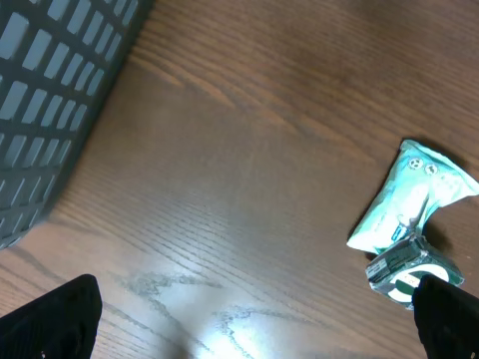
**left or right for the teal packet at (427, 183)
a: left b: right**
b

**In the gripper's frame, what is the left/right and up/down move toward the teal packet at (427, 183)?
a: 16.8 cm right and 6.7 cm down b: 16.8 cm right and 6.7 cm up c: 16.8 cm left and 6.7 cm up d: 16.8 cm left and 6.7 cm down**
a

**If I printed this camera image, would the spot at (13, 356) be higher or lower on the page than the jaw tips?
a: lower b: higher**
a

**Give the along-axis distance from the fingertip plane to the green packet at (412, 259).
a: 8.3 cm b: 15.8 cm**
b

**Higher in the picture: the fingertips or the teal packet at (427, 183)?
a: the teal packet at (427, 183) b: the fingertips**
a

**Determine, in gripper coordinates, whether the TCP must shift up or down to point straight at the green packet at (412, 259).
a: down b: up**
a

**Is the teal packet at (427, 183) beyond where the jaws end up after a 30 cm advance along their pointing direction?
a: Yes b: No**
b

